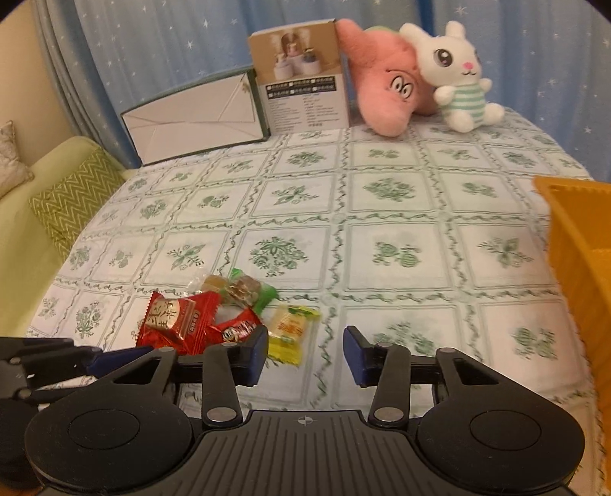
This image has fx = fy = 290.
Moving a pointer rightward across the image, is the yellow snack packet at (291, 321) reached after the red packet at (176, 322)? yes
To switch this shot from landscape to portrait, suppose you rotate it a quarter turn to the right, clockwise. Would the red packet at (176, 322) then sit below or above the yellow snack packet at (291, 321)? above
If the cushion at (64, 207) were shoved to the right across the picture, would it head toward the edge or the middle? the middle
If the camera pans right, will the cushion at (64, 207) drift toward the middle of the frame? no
